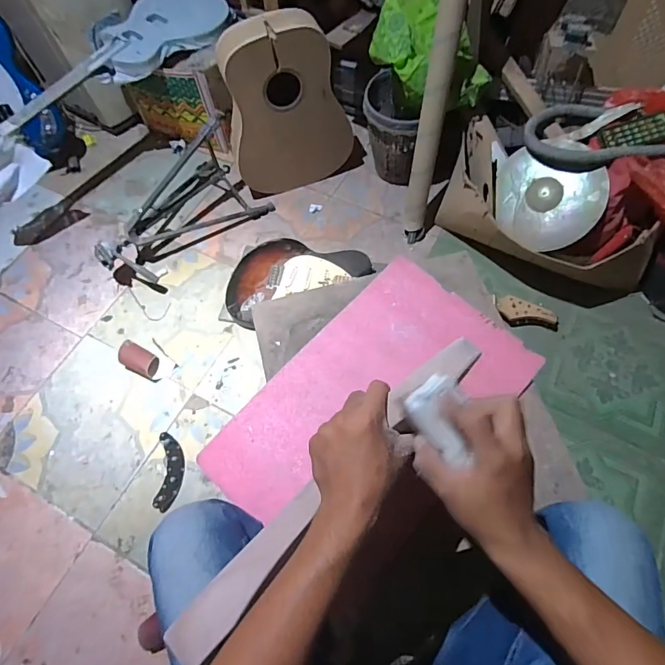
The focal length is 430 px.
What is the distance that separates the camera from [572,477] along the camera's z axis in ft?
2.154

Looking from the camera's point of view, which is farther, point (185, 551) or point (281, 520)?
point (185, 551)

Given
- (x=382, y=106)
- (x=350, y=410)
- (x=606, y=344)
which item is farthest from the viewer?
(x=382, y=106)

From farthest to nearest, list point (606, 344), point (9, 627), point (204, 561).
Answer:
point (606, 344) > point (9, 627) > point (204, 561)

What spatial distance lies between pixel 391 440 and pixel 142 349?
1011 millimetres

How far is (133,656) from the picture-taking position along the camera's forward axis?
94.2cm

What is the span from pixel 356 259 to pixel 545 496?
34.34 inches

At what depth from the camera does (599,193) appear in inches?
41.52

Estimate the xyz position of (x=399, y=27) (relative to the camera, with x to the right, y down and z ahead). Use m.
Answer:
(0.174, -0.779, 1.091)

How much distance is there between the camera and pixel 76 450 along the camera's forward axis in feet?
3.761

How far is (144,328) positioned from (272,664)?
1.116 metres

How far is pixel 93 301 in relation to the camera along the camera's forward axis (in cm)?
133.7

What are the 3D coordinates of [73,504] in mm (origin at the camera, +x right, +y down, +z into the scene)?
(-642, 427, 1086)

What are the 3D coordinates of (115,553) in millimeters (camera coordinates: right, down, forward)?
(-514, 527, 1037)

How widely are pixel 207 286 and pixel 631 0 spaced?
4.747ft

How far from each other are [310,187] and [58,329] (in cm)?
91.5

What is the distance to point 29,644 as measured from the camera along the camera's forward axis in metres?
0.950

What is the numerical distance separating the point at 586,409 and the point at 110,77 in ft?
5.405

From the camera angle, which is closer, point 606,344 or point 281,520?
point 281,520

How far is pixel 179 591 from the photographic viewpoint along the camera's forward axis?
485 mm

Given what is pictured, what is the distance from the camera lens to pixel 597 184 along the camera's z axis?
105.1cm

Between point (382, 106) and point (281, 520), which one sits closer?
point (281, 520)

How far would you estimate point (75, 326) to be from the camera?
1307 millimetres
